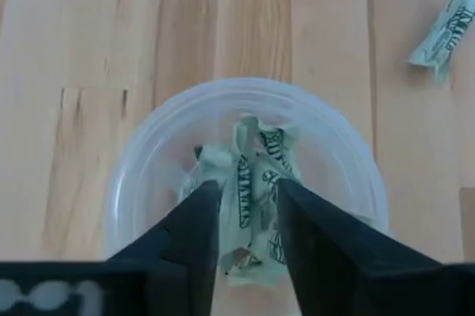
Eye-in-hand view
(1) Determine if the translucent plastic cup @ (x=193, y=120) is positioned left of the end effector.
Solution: Yep
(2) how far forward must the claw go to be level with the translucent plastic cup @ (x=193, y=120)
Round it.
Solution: 5 centimeters
